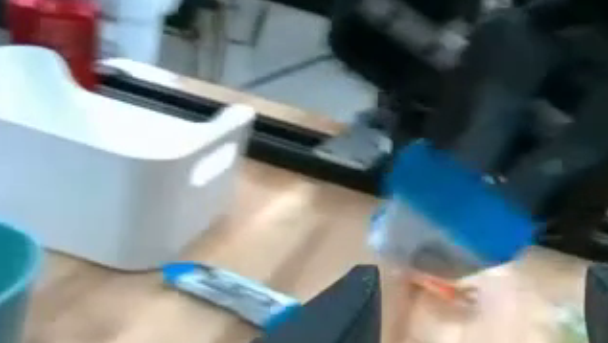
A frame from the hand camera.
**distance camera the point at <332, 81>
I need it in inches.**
151.1 in

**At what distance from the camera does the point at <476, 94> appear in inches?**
7.4 in

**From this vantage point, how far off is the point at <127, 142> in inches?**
20.4 in

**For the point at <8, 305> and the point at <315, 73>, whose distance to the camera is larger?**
the point at <315, 73>

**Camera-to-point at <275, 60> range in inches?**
153.9 in

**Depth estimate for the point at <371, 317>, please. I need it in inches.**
3.5 in

